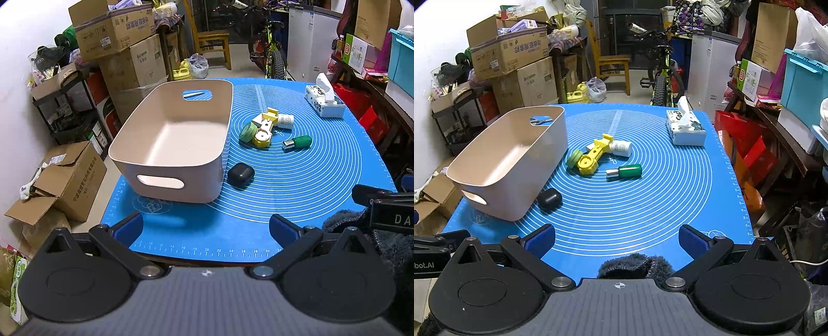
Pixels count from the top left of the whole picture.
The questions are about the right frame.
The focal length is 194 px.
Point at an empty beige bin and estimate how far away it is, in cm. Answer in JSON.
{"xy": [512, 155], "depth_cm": 49.6}
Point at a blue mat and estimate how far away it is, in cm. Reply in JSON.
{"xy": [646, 201], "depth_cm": 37.3}
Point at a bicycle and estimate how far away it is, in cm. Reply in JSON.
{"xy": [663, 77], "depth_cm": 93.3}
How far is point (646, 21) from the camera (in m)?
2.201
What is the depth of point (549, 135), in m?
0.378
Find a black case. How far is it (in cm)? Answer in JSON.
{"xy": [549, 198], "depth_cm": 35.4}
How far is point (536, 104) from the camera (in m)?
1.070
